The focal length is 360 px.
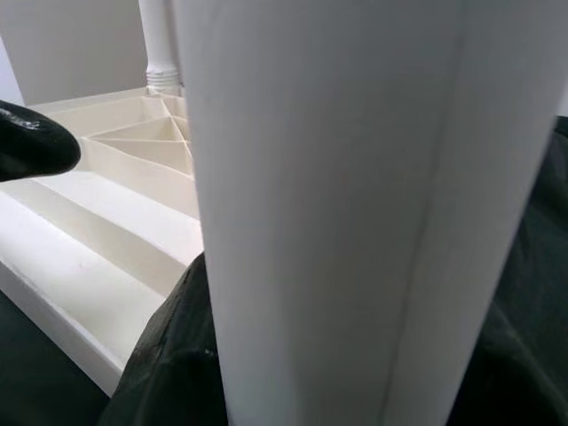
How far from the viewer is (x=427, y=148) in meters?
0.04

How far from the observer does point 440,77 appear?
0.04 m

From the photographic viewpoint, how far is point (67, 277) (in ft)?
0.68

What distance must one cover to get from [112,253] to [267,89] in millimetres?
223

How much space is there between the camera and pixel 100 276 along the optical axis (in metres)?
0.21

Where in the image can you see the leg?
[337, 204]

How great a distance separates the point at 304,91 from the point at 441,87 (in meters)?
0.02

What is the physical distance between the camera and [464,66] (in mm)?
41

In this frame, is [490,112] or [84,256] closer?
[490,112]

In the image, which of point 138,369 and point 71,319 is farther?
point 71,319

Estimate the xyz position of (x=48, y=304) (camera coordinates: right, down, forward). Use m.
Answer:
(-0.119, 0.049, 0.180)

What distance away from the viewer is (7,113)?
0.11 metres

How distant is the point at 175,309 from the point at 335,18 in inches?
2.08

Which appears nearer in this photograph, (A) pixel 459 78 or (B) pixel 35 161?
(A) pixel 459 78

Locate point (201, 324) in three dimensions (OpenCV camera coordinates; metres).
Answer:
(-0.014, 0.020, 0.061)

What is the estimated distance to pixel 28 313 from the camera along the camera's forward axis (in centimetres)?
19.2

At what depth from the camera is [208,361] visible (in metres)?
0.06

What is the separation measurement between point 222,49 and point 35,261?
234 mm
